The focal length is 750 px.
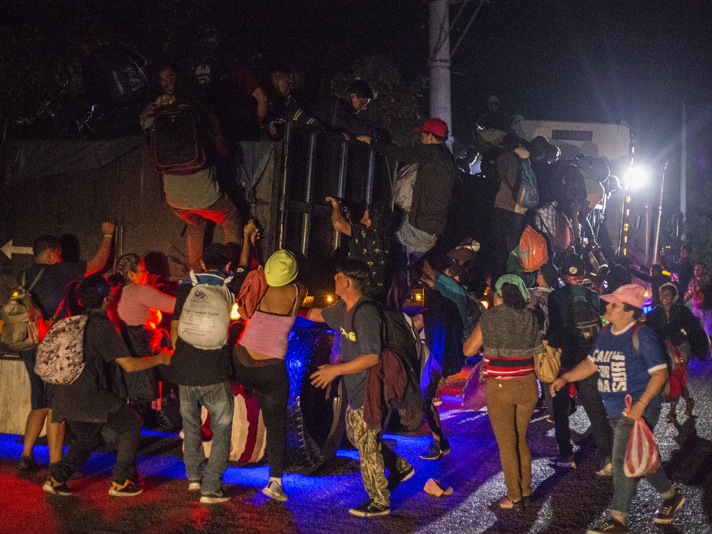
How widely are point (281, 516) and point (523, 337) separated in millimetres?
2137

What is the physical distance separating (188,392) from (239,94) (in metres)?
3.41

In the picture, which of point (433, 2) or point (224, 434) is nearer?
point (224, 434)

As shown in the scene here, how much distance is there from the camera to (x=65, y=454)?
17.8ft

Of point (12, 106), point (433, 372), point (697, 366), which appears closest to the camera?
point (433, 372)

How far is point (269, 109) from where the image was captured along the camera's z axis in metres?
7.37

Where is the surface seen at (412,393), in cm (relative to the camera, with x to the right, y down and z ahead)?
(40, 90, 534)

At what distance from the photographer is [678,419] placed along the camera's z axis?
8.86m

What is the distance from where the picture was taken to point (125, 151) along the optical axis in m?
6.48

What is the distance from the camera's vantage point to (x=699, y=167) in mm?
44211

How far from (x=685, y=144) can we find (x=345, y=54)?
23.3 metres

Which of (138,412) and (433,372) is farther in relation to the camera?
(433,372)

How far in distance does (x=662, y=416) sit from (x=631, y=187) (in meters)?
4.72

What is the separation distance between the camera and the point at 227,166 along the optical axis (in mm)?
6210

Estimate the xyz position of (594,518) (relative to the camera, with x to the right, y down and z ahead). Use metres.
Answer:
(1.70, 1.80, 5.34)

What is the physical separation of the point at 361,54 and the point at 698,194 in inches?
1352

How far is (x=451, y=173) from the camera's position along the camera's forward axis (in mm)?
7102

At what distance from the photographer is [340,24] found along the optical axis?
15.3m

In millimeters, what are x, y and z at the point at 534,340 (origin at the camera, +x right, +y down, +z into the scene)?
(1314, 543, 5512)

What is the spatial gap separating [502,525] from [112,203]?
13.7 feet

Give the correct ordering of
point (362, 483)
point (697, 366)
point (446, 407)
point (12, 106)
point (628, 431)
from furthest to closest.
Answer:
point (697, 366) → point (12, 106) → point (446, 407) → point (362, 483) → point (628, 431)

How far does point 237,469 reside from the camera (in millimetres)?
6348

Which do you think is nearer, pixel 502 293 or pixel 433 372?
pixel 502 293
